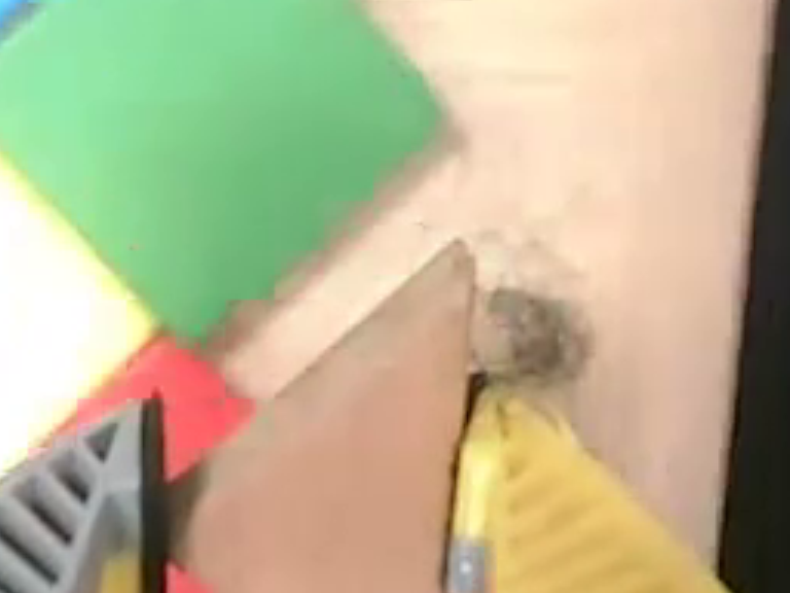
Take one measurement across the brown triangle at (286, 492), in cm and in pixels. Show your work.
Actual size ≈ 2.2 cm
Endpoints: (185, 481), (446, 510)
Size in the image = √((446 - 185)² + (510 - 481)²) = 263 px
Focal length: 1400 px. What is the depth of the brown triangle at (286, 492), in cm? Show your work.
Depth = focal length · actual size / size in the image = 1400 · 2.2 / 263 = 11.7 cm
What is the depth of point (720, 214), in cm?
15.0
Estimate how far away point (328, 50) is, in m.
0.137
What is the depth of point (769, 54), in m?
0.151
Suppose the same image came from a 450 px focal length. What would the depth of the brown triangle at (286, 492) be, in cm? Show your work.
Depth = focal length · actual size / size in the image = 450 · 2.2 / 263 = 3.8 cm
